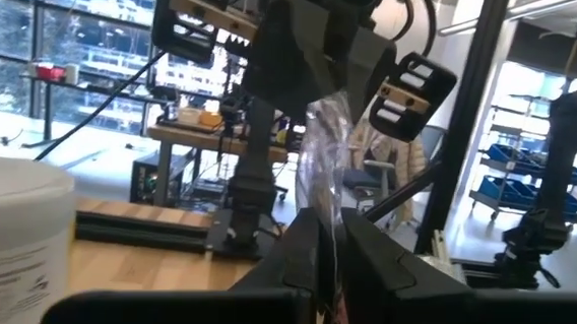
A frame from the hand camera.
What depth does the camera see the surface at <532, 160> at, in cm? It's 382 cm away.
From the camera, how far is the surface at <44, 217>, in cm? I'd estimate 21 cm.
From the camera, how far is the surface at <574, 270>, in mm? 3046 mm from the camera.
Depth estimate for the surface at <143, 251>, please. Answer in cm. Around 57 cm.
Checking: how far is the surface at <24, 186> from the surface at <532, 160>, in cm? I get 478 cm.
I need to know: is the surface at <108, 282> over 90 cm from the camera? No.
